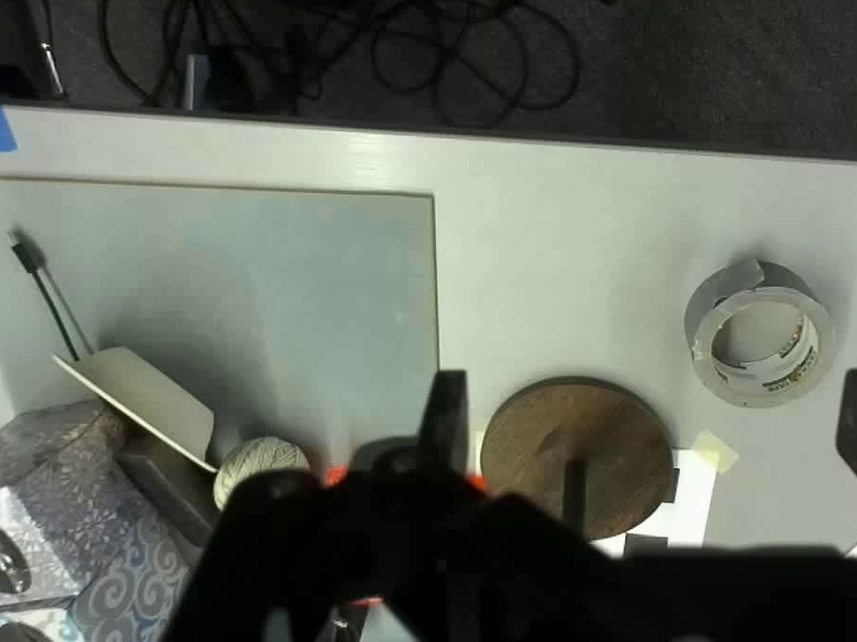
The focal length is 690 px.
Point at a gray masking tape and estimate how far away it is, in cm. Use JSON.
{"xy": [763, 381], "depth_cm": 53.6}
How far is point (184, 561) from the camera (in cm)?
69.9
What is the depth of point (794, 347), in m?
0.541
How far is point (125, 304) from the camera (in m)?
0.603
